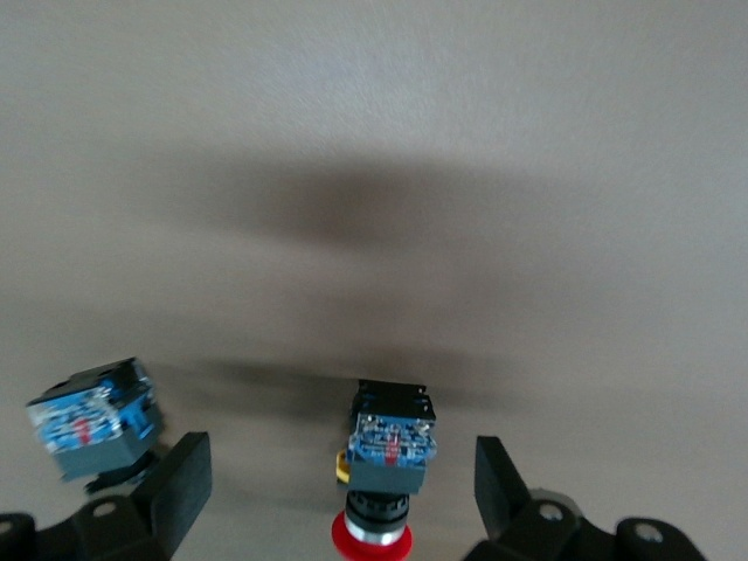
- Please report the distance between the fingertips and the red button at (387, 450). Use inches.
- Around 1.1 in, I'd say.
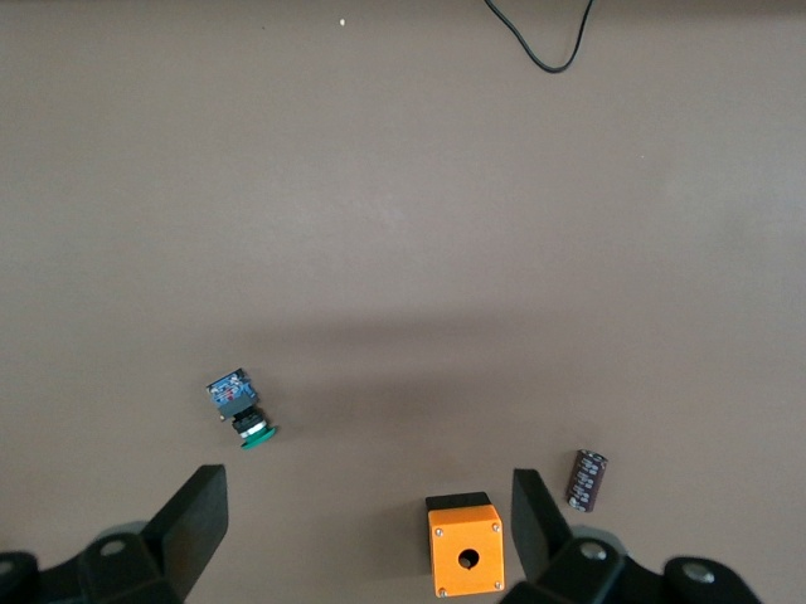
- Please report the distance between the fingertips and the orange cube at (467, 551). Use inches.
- Around 16.0 in, I'd say.
